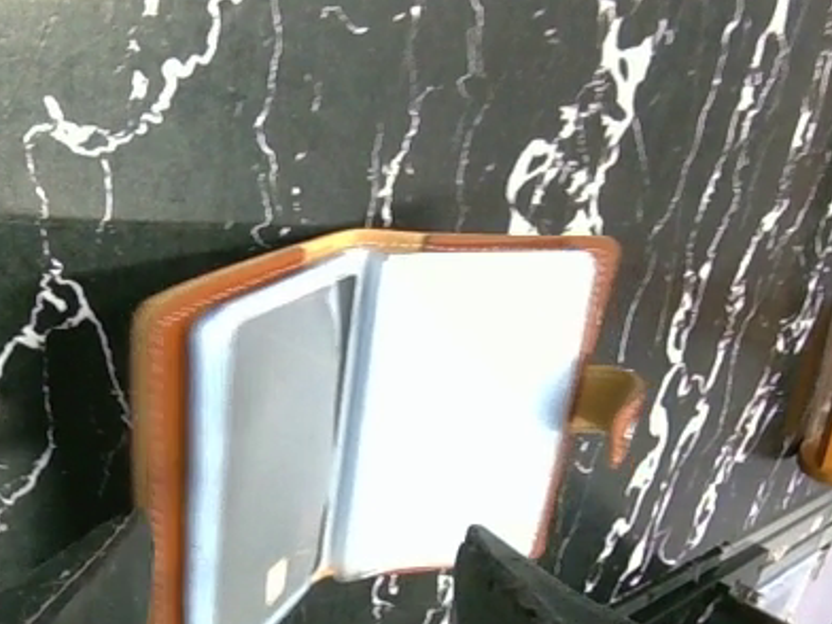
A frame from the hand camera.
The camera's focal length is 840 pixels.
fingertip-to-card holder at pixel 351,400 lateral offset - 1.2 cm right
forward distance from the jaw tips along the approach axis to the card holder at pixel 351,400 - 6.5 cm
